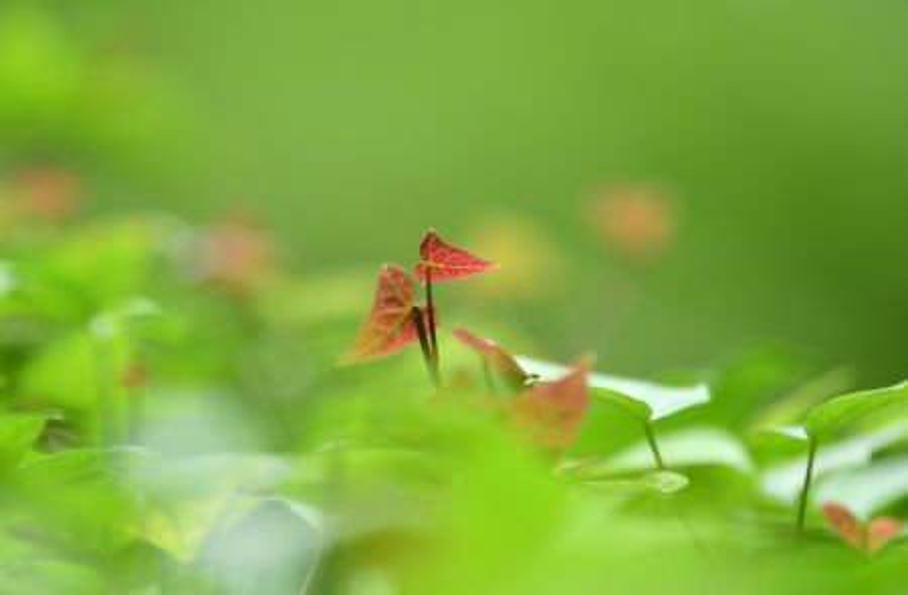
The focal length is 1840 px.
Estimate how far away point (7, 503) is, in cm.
38.0
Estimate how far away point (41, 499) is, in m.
0.373
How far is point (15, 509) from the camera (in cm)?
38.0
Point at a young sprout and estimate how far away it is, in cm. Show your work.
Position in the image: (444, 271)
Endpoints: (436, 366), (450, 245)
Span in the image = sqrt((450 - 436)^2 + (366 - 245)^2) = 122 px
Physical span ≈ 2.8 cm
Distance = focal length * physical span / span in the image = 1840 * 2.8 / 122 = 42.2 cm
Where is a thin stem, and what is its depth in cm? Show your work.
Position in the image: (103, 392)
Endpoints: (99, 339), (107, 444)
Span in the image = sqrt((107 - 99)^2 + (444 - 339)^2) = 105 px
Physical span ≈ 2.8 cm
Distance = focal length * physical span / span in the image = 1840 * 2.8 / 105 = 49.1 cm
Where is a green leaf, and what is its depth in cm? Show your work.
Position in the image: (628, 392)
Endpoints: (517, 360), (707, 402)
Span in the image = sqrt((707 - 517)^2 + (402 - 360)^2) = 195 px
Physical span ≈ 4.5 cm
Distance = focal length * physical span / span in the image = 1840 * 4.5 / 195 = 42.5 cm
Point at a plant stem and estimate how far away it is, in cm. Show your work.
Position in the image: (430, 313)
Endpoints: (426, 265), (436, 366)
Span in the image = sqrt((436 - 426)^2 + (366 - 265)^2) = 101 px
Physical span ≈ 2.3 cm
Distance = focal length * physical span / span in the image = 1840 * 2.3 / 101 = 41.9 cm
